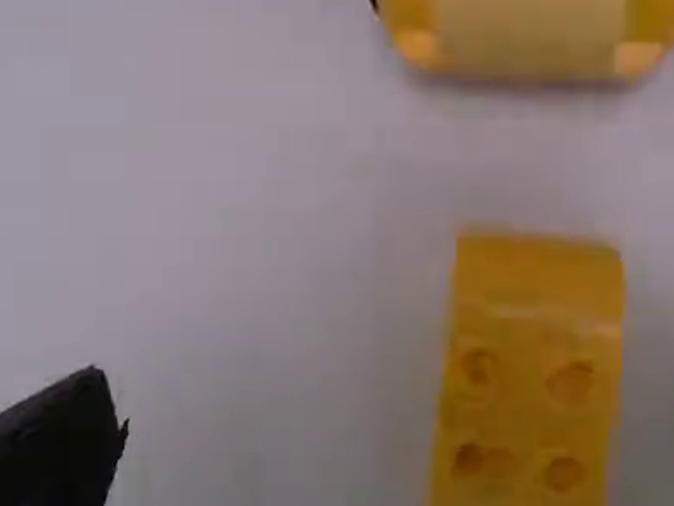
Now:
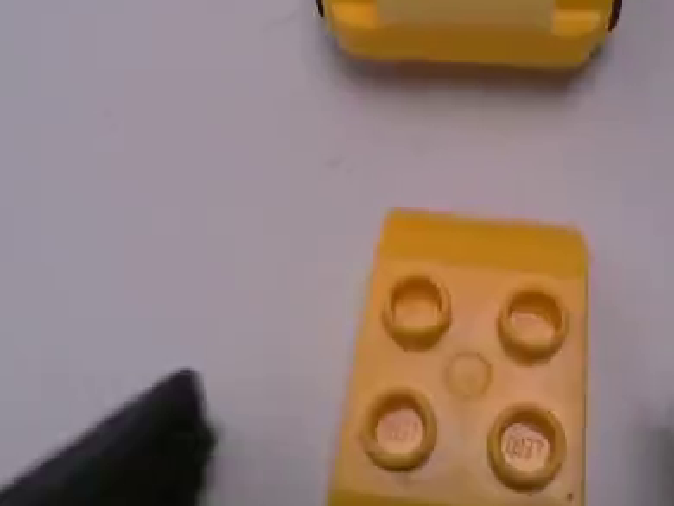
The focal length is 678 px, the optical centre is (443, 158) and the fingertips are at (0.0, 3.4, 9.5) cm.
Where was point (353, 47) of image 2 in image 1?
[410, 58]
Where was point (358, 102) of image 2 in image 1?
[417, 98]
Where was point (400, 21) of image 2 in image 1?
[460, 57]
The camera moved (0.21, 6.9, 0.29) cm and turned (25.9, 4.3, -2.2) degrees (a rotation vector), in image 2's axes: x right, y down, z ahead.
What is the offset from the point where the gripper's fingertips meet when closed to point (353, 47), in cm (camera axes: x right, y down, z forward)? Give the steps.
Same point in image 1: (410, 58)
Lens distortion: small
Without the rotation = (410, 58) rotated by (-25.9, -4.3, 2.2) degrees = (354, 370)
Disparity in y = 370 − 47 = 323 px
Pixels from centre = 370 − 158 = 212 px
Depth = (focal length × move down − pixels from centre × move ahead) / disparity = (678 × 6.9 − 212 × 0.29) / 323 = (4678.2 − 61.48) / 323 = 4616.72 / 323 = 14.3 cm
Right of the camera = (x − centre x) × depth / focal length = (353 − 443) × 14.3 / 678 = -1.9 cm
Down from the camera = (y − centre y) × depth / focal length = (47 − 158) × 14.3 / 678 = -2.3 cm
From the fingertips = (right, down, depth) − fingertips = (-1.9, -2.3, 14.3) − (0.0, 3.4, 9.5) = (-1.9, -5.7, 4.8) cm
Is that point where the fingertips would close? no
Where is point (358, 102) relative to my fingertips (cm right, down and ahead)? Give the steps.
Same point in image 1: (417, 98)
Lens distortion: small
Without the rotation = (417, 98) rotated by (-25.9, -4.3, 2.2) degrees = (358, 415)
Disparity in y = 415 − 102 = 313 px
Pixels from centre = 415 − 158 = 257 px
Depth = (focal length × move down − pixels from centre × move ahead) / disparity = (678 × 6.9 − 257 × 0.29) / 313 = (4678.2 − 74.53) / 313 = 4603.67 / 313 = 14.7 cm
Right of the camera = (x − centre x) × depth / focal length = (358 − 443) × 14.7 / 678 = -1.8 cm
Down from the camera = (y − centre y) × depth / focal length = (102 − 158) × 14.7 / 678 = -1.2 cm
From the fingertips = (right, down, depth) − fingertips = (-1.8, -1.2, 14.7) − (0.0, 3.4, 9.5) = (-1.8, -4.6, 5.2) cm
Is that point where the fingertips would close? no
